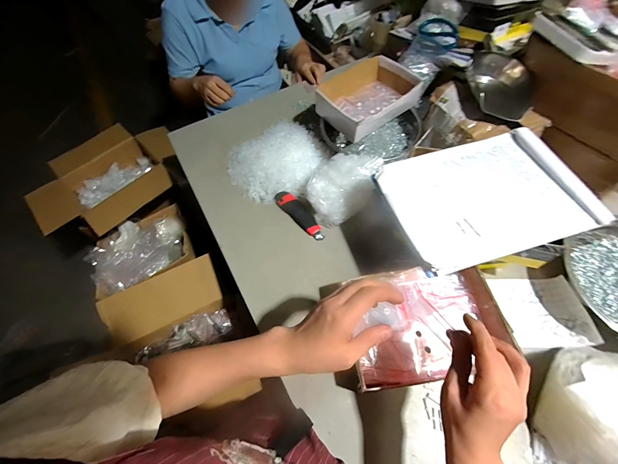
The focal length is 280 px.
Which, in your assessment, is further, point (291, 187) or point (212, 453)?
point (291, 187)

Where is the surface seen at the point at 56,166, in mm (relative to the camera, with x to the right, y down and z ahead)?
(-940, -244, 1040)

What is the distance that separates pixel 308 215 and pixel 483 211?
0.347 m

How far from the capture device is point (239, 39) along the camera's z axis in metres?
0.960

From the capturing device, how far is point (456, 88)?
58.8 centimetres

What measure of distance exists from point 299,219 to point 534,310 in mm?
490

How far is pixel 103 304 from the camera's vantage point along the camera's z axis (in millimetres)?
672

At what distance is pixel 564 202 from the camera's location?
0.443 m

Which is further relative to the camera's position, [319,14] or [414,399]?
[319,14]

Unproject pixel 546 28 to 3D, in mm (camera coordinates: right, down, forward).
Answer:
(450, -385, 529)

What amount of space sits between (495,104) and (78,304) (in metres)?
2.129

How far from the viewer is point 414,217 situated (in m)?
0.451

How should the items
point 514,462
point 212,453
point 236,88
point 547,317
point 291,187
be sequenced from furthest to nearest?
1. point 236,88
2. point 291,187
3. point 547,317
4. point 514,462
5. point 212,453

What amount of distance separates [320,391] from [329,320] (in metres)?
0.221

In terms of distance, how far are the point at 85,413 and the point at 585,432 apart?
575 mm

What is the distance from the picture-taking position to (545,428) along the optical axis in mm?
411

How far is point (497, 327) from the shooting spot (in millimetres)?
451

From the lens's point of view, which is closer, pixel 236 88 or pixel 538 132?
pixel 538 132

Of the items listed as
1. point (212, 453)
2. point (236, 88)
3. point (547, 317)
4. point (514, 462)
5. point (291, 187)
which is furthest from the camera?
point (236, 88)

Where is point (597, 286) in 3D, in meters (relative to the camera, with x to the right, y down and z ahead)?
(0.524, 0.099, 0.507)

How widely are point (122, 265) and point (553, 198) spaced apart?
3.555ft

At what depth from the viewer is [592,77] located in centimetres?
49.5

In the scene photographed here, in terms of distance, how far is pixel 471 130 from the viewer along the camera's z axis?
0.566 meters
